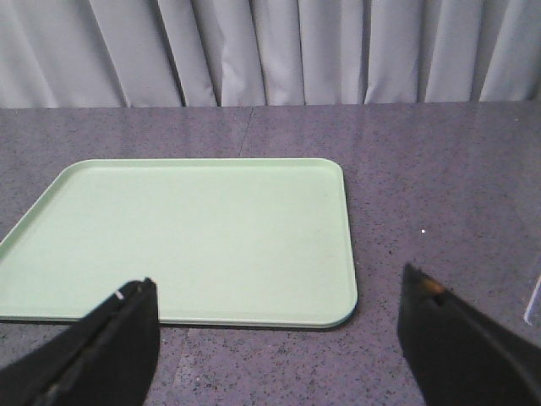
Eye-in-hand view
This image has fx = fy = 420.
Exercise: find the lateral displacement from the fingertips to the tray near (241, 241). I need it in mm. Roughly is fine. left by 33 millimetres
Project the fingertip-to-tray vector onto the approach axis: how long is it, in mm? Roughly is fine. about 299 millimetres
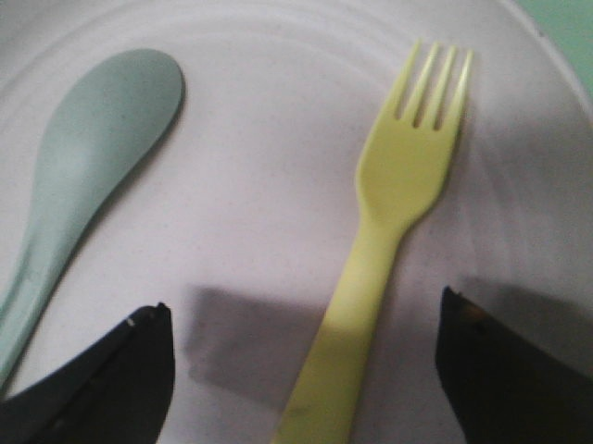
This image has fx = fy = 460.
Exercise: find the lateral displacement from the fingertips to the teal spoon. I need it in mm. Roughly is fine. left by 57 millimetres
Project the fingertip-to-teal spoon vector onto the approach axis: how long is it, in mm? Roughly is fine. about 46 millimetres
